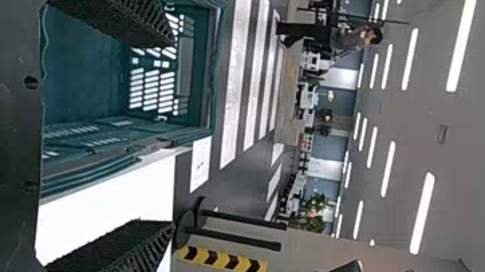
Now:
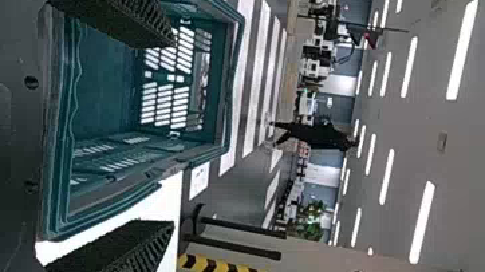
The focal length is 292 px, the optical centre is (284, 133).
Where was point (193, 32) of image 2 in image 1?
[177, 19]
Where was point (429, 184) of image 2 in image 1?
[429, 176]
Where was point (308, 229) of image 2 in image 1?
[311, 222]
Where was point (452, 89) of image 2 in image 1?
[451, 81]
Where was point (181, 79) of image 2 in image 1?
[167, 65]
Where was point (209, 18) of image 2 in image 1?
[191, 3]
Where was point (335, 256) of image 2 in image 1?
[335, 247]
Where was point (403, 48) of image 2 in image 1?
[404, 41]
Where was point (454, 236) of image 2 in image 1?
[454, 227]
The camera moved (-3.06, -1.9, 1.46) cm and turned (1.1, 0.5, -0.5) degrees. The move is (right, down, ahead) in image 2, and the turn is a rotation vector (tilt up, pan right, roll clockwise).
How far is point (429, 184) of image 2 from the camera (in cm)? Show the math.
Same point in image 1: (429, 176)
Lens distortion: small
With the camera's turn undone = (429, 176) rotated by (-1.1, -0.5, 0.5) degrees = (426, 183)
Parallax in x = 426 - 429 = -3 px, too small to triangulate
Estimated depth ≈ 406.2 cm
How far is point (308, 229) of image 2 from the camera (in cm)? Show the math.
Same point in image 1: (311, 222)
Lens distortion: small
With the camera's turn undone = (311, 222) rotated by (-1.1, -0.5, 0.5) degrees = (308, 228)
Parallax in y = 228 - 229 = -1 px, too small to triangulate
Estimated depth ≈ 1059.1 cm
